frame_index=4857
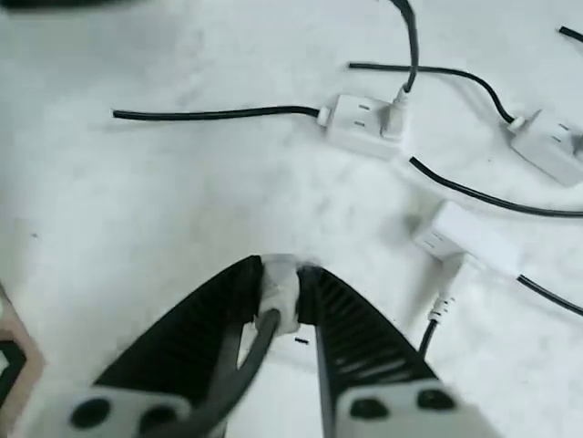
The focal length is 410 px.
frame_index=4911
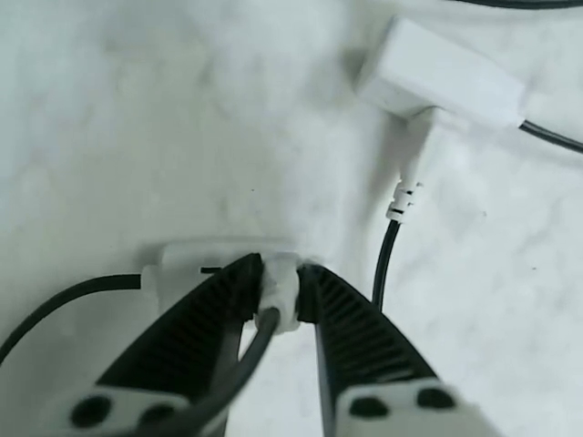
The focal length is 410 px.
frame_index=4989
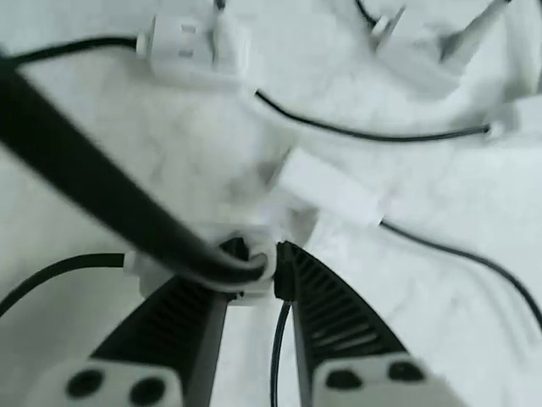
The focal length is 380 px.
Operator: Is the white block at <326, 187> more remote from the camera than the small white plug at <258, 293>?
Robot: yes
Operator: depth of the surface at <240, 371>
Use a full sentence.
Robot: The surface at <240, 371> is at a depth of 18.1 centimetres.
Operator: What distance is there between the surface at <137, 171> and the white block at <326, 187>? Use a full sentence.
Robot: The straight-line distance between the surface at <137, 171> and the white block at <326, 187> is 9.3 centimetres.
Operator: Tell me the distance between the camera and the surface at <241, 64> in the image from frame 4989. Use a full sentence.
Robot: Looking through the camera, the surface at <241, 64> in the image from frame 4989 is about 18.9 centimetres away.
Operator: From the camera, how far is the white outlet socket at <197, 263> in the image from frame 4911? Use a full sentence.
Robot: From the lens, the white outlet socket at <197, 263> in the image from frame 4911 is about 15.3 centimetres away.
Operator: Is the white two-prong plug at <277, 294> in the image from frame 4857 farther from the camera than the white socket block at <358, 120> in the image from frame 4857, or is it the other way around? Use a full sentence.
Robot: Between the white socket block at <358, 120> in the image from frame 4857 and the white two-prong plug at <277, 294> in the image from frame 4857, the one that lies farther from the camera is the white socket block.
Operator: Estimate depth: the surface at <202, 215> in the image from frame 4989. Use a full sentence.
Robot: The distance from the camera to the surface at <202, 215> in the image from frame 4989 is 19.0 centimetres.
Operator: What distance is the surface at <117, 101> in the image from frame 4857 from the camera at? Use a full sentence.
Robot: Looking through the camera, the surface at <117, 101> in the image from frame 4857 is about 25.9 centimetres away.
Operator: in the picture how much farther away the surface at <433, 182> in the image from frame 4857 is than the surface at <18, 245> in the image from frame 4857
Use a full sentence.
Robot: Seen from the camera, the surface at <433, 182> in the image from frame 4857 lies further off than the surface at <18, 245> in the image from frame 4857 by about 3.8 centimetres.
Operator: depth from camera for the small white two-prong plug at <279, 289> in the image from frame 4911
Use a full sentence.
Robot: The small white two-prong plug at <279, 289> in the image from frame 4911 appears at a camera distance of 12.3 centimetres.
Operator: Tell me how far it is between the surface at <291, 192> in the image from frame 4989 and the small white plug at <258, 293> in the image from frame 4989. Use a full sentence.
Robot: A straight line from the surface at <291, 192> in the image from frame 4989 to the small white plug at <258, 293> in the image from frame 4989 would be 5.9 centimetres long.
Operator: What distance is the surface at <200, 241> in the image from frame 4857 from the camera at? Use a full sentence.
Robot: From the lens, the surface at <200, 241> in the image from frame 4857 is about 22.9 centimetres away.
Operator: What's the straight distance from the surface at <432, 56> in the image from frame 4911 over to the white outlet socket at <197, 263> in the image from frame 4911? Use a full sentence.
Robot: distance from the surface at <432, 56> in the image from frame 4911 to the white outlet socket at <197, 263> in the image from frame 4911 is roughly 10.7 centimetres
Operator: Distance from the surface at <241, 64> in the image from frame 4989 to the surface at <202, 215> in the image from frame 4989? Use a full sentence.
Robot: Going straight from the surface at <202, 215> in the image from frame 4989 to the surface at <241, 64> in the image from frame 4989 covers 7.7 centimetres.
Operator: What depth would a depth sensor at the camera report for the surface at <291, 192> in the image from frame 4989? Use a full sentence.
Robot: Measured from the camera, the surface at <291, 192> in the image from frame 4989 is 17.4 centimetres away.
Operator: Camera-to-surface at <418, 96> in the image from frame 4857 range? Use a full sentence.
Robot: Looking through the camera, the surface at <418, 96> in the image from frame 4857 is about 28.2 centimetres away.
